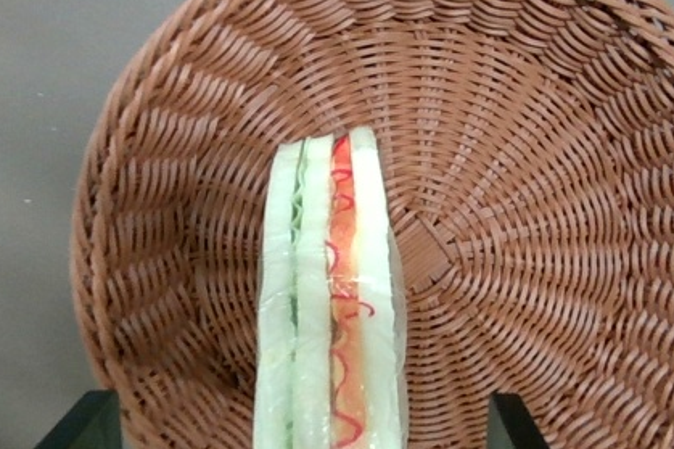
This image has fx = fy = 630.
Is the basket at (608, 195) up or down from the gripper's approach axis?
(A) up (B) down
(A)

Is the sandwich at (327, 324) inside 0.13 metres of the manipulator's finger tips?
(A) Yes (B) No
(A)

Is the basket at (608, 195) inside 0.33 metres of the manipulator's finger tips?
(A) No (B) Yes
(B)

